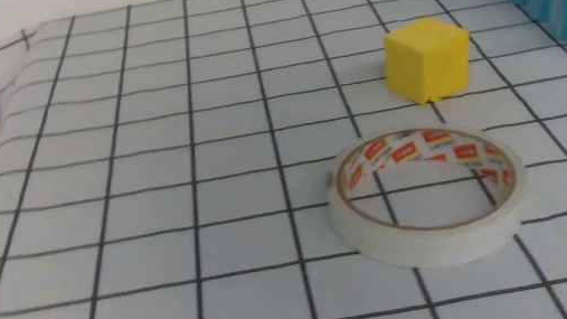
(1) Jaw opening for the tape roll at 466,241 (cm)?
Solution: 9.3 centimeters
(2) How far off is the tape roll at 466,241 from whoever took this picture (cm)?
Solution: 31.0 centimeters
